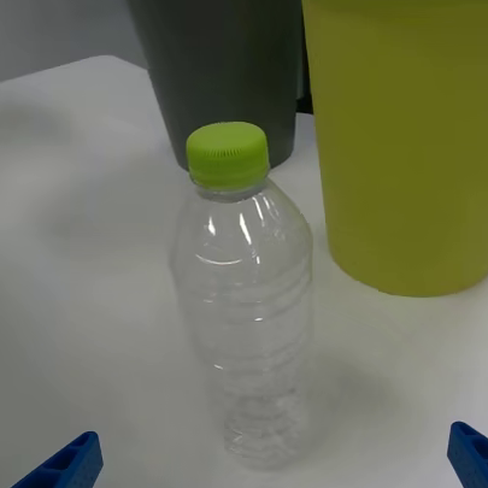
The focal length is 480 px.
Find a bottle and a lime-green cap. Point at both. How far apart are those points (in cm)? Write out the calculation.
Bottle: pixel (240, 264), depth ≈ 19.1 cm
Lime-green cap: pixel (236, 153), depth ≈ 17.1 cm
Gap in the image plane ≈ 3.9 cm
Depth gap = 19.1 - 17.1 = 2.0 cm
Total distance = √(gap in the image plane² + depth gap²) = √(3.9² + 2.0²) = 4.4 cm
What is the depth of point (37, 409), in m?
0.341
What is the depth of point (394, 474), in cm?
29.1
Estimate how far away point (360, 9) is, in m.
0.259
